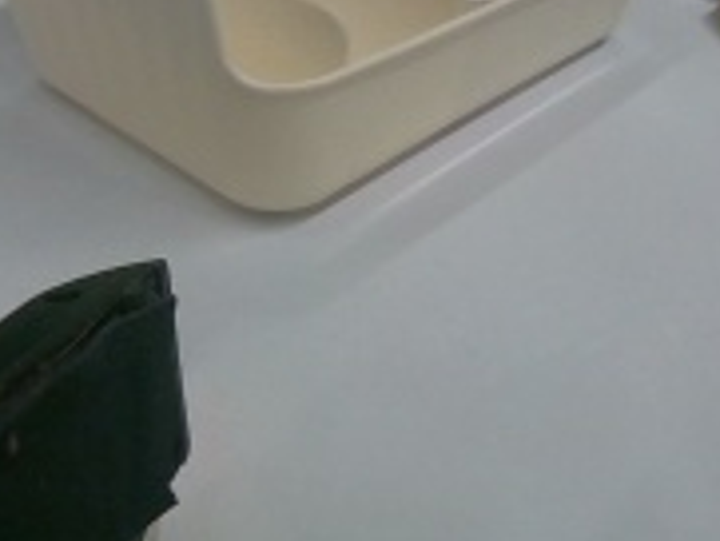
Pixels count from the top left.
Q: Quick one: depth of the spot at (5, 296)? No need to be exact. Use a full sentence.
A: From the viewpoint of this photo, the spot at (5, 296) is 25cm away.
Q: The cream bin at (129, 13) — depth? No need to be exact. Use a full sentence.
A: In camera coordinates, the cream bin at (129, 13) has a depth of 25cm.
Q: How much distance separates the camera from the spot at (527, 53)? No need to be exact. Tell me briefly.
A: The spot at (527, 53) is at a depth of 32cm.
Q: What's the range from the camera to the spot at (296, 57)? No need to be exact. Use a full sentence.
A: In camera coordinates, the spot at (296, 57) has a depth of 26cm.
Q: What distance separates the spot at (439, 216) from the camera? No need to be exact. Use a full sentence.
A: Along the camera's viewing axis, the spot at (439, 216) is 28cm out.
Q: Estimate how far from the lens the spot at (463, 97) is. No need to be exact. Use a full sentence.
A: The camera sees the spot at (463, 97) at a depth of 30cm.
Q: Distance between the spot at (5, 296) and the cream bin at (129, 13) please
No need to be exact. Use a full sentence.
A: Going straight from the spot at (5, 296) to the cream bin at (129, 13) covers 8cm.
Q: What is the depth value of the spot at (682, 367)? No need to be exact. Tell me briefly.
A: The scene depth at the spot at (682, 367) is 23cm.
